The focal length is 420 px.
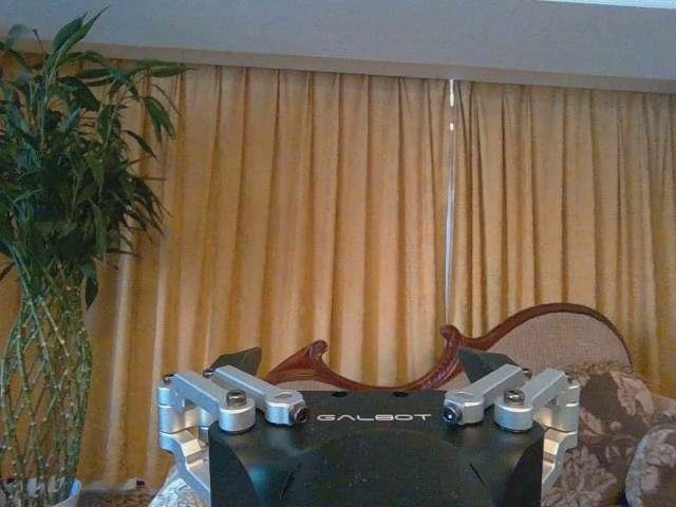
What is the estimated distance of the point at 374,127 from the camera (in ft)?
7.66

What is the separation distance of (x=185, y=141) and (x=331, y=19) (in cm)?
101.2

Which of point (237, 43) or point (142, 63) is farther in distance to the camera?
point (237, 43)

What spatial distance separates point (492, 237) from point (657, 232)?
1000 mm

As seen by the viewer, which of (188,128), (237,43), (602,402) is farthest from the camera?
(188,128)

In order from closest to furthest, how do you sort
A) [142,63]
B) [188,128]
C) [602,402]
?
1. [602,402]
2. [142,63]
3. [188,128]

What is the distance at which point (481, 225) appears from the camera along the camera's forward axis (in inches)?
92.57

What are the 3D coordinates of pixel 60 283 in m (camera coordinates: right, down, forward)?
(-1.031, 0.092, 1.524)

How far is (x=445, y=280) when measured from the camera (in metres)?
2.27

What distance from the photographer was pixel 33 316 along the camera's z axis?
4.873 ft

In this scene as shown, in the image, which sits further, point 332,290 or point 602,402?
point 332,290

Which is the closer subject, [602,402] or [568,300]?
[602,402]

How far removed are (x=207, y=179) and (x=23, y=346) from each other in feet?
3.78

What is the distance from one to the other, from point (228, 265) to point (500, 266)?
4.941 ft

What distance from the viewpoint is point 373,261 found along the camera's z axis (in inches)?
89.57

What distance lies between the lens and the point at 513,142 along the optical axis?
7.928 feet

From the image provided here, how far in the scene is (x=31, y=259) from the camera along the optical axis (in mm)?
1476

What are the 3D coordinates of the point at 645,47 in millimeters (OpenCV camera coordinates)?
(1410, -976, 1904)

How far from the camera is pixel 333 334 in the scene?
2230 millimetres

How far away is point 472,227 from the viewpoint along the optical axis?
2.33 metres

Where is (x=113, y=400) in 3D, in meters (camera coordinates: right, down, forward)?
(-1.150, 0.722, 2.098)

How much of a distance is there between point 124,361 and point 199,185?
99.7cm

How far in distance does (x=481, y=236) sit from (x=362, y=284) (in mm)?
730
